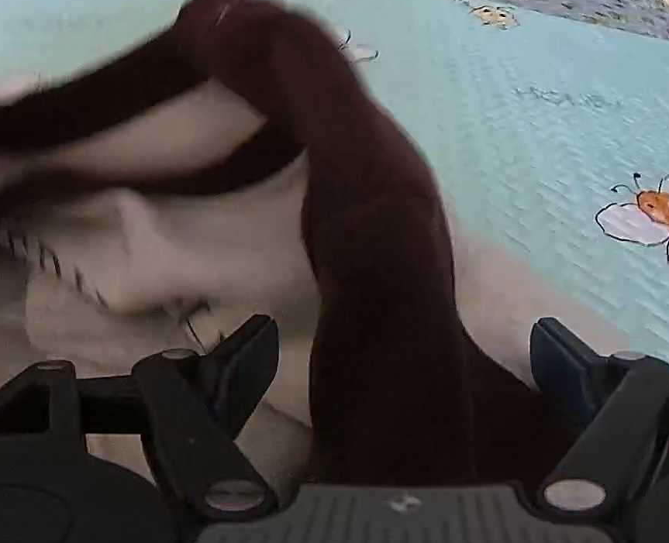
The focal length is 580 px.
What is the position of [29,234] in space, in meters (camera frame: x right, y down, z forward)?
(-0.105, -0.009, 0.179)

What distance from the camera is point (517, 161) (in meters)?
0.41

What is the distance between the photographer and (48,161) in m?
0.17

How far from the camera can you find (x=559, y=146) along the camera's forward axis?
43.4 cm

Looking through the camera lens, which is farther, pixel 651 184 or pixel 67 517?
pixel 651 184

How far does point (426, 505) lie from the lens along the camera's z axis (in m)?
0.06

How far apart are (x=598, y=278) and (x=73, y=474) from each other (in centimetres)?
30.4

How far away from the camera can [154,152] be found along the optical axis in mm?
170

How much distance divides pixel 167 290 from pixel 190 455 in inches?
4.17

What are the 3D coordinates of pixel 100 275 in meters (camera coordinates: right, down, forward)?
(-0.074, 0.003, 0.174)

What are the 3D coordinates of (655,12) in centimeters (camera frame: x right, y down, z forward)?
(69.8, -55.9, 103.6)

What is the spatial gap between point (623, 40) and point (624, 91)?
27.8 cm

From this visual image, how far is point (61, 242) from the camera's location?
0.18 meters

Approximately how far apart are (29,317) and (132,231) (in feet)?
0.16

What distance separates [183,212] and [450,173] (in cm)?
24.3

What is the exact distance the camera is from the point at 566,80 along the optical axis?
22.41 inches

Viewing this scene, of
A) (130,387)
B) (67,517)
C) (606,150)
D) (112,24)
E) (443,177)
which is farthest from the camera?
(112,24)

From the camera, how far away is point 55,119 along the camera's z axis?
168 millimetres

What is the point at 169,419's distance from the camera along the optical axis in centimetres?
7.8

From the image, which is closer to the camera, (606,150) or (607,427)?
(607,427)

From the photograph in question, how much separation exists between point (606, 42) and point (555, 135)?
16.46 inches

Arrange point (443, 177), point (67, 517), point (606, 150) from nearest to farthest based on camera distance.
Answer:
1. point (67, 517)
2. point (443, 177)
3. point (606, 150)

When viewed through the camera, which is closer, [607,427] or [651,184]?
[607,427]
